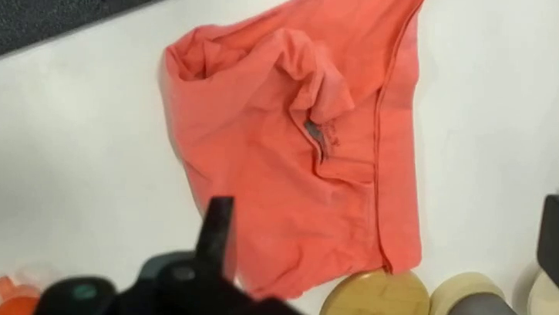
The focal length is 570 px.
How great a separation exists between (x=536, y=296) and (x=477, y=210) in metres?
0.177

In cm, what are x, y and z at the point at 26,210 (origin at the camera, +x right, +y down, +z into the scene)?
(-28.3, 5.9, 63.3)

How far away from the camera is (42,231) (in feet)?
2.130

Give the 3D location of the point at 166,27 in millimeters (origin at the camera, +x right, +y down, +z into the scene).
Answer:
(-118, -135, 583)

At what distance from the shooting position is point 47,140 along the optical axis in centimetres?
60.6

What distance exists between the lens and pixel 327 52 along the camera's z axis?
1.934ft

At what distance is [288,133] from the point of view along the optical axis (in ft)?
2.148

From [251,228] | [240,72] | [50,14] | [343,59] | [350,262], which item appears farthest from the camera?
[50,14]

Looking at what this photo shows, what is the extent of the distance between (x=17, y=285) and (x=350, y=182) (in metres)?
0.416

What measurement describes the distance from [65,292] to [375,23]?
22.26 inches

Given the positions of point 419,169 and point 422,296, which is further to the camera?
point 422,296

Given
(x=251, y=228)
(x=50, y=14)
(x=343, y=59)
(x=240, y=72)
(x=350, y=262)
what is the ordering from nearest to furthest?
(x=240, y=72)
(x=343, y=59)
(x=251, y=228)
(x=350, y=262)
(x=50, y=14)

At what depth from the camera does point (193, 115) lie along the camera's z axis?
1.882 ft

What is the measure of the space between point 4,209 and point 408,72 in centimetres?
48.1

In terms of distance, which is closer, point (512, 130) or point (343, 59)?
point (343, 59)

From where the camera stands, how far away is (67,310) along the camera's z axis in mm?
103

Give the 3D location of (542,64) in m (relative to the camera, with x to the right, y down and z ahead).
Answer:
(0.333, -0.118, 0.717)

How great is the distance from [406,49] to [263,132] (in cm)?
18.8

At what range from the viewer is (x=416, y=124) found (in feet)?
2.334

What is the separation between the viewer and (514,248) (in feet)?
2.774

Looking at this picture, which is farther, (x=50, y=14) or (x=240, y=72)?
(x=50, y=14)

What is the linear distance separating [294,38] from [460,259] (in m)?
0.449

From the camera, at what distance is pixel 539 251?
0.533 feet
